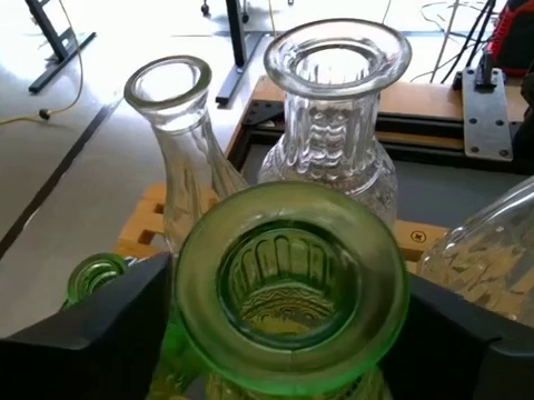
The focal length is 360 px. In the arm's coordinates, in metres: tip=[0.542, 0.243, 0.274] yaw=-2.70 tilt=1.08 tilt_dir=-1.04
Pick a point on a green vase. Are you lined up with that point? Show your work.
Green vase: at (292, 292)
Going straight down, the gripper lands at: (260, 266)
Error right in the image ≈ 0.009 m
Error up in the image ≈ -0.016 m
Image right, in the arm's axes = (cos(yaw), sin(yaw)) = (cos(-2.70), sin(-2.70)) = (-0.904, -0.427)
Image up, in the arm's axes = (-sin(yaw), cos(yaw)) = (0.427, -0.904)
Move = error right × image right + error up × image up = 0.009 × (-0.904, -0.427) + (-0.016) × (0.427, -0.904) = (-0.015, 0.011) m
New position = tip + move = (0.542, 0.243) + (-0.015, 0.011) = (0.527, 0.254) m
Distance to move = √((-0.015)² + 0.011²) = 0.019 m
Lined up (within 0.02 m)? 0.019 < 0.02, so yes
